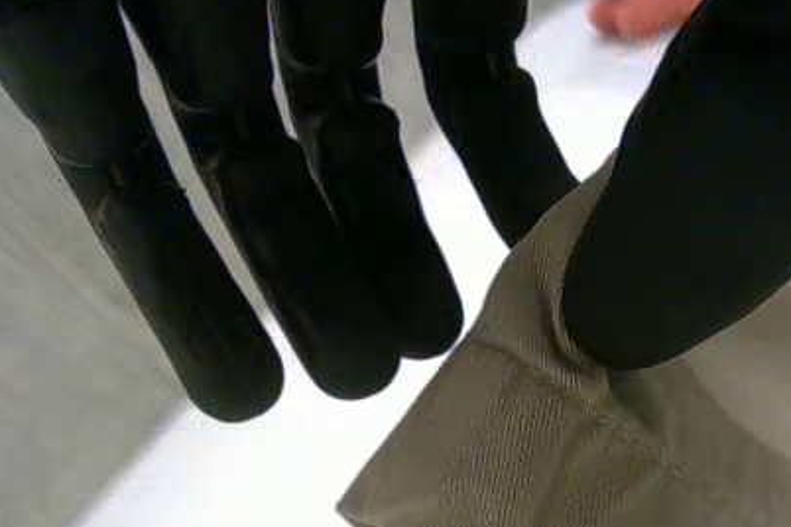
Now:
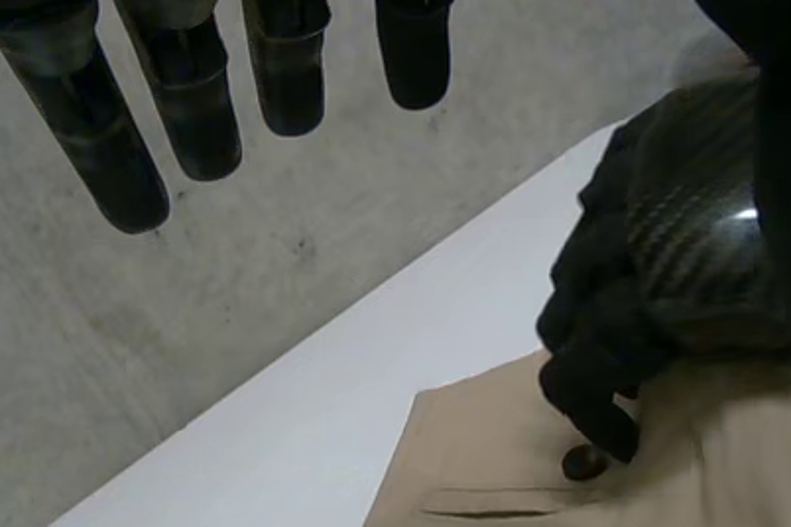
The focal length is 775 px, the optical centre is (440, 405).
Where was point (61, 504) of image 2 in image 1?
[120, 463]
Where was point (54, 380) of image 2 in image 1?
[89, 354]
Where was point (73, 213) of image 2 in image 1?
[73, 198]
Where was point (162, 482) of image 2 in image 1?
[208, 426]
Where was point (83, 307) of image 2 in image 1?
[101, 283]
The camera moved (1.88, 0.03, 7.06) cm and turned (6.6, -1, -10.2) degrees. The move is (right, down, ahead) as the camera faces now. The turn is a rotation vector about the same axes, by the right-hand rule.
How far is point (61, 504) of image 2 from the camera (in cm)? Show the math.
Match in image 1: (120, 463)
Lens distortion: small
Without the rotation = (120, 463) rotated by (-6.6, 1, 10.2) degrees = (119, 496)
Disparity in x = 119 - 61 = 58 px
Pixels from centre = 119 - 440 = -321 px
Depth = (focal length * move right - pixels from centre * move ahead) / disparity = (775 * 1.88 - (-321) * 7.06) / 58 = (1457 - (-2266.26)) / 58 = 3723.26 / 58 = 64.2 cm
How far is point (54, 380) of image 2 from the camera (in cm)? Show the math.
Match in image 1: (89, 354)
Lens distortion: small
Without the rotation = (89, 354) rotated by (-6.6, 1, 10.2) degrees = (113, 384)
Disparity in x = 113 - 54 = 59 px
Pixels from centre = 113 - 440 = -327 px
Depth = (focal length * move right - pixels from centre * move ahead) / disparity = (775 * 1.88 - (-327) * 7.06) / 59 = (1457 - (-2308.62)) / 59 = 3765.62 / 59 = 63.8 cm
